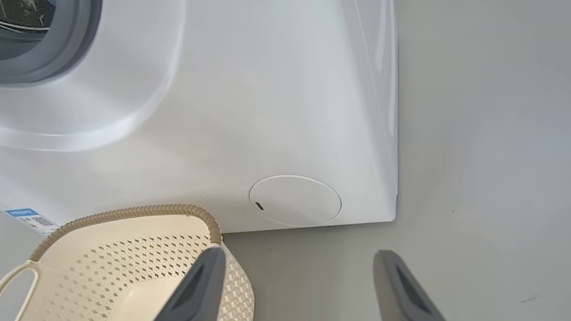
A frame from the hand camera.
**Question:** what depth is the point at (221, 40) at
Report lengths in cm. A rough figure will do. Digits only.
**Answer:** 28

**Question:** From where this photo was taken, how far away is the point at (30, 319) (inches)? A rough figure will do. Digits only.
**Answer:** 17

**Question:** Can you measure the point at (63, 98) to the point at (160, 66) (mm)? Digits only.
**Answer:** 130

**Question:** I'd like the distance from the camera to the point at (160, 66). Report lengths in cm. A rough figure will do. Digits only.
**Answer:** 32

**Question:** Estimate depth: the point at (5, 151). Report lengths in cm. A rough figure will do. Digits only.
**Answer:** 43

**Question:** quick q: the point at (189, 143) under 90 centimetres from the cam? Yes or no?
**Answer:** yes

